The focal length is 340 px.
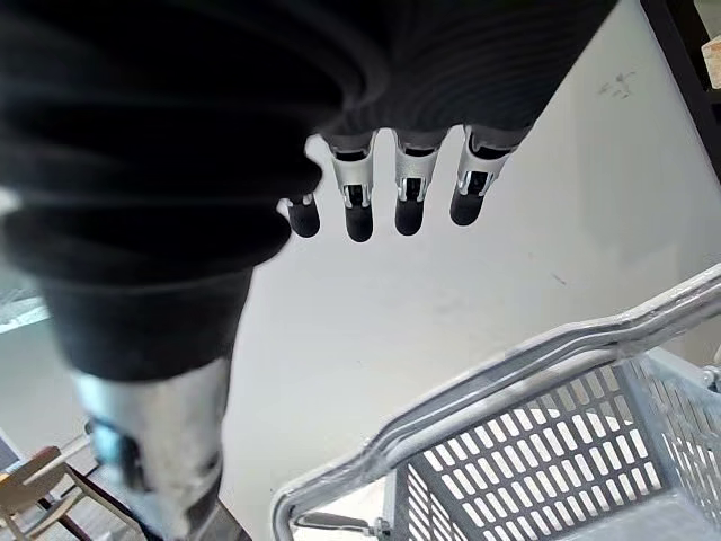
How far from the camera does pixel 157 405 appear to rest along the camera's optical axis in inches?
2.76

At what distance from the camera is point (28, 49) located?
3.8 centimetres

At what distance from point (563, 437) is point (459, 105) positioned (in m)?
0.392

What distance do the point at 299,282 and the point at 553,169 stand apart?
0.443m

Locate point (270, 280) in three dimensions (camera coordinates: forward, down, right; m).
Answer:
(0.638, -0.007, -0.151)

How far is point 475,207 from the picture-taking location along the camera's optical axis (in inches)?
6.37

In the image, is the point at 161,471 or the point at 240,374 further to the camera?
the point at 240,374

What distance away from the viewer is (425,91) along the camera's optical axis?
0.070 metres

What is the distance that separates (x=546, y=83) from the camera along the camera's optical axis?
0.072 meters

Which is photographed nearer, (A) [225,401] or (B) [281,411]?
(A) [225,401]

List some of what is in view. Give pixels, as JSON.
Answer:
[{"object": "raised handle", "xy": [506, 366]}]

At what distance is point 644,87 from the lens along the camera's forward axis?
0.451 meters

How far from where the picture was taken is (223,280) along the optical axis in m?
0.063

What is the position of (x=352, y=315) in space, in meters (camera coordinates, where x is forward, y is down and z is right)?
(0.619, 0.057, 0.001)

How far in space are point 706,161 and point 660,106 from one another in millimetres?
104

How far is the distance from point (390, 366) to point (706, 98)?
1.964 ft

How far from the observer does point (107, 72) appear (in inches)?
1.63
